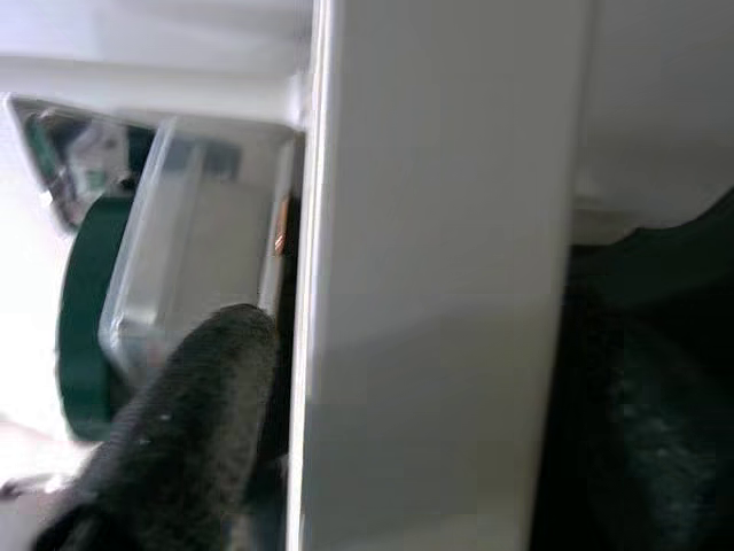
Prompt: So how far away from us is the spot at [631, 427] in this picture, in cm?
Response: 6.5

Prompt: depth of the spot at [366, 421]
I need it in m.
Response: 0.072

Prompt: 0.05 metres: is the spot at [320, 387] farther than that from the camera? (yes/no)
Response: yes

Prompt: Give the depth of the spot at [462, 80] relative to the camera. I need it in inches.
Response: 2.6

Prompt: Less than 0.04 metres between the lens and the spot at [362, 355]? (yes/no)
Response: no

